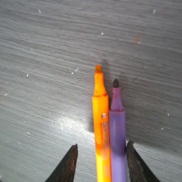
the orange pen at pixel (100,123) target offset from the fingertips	Left 0.0 in, then up 0.9 in, then forward 0.3 in
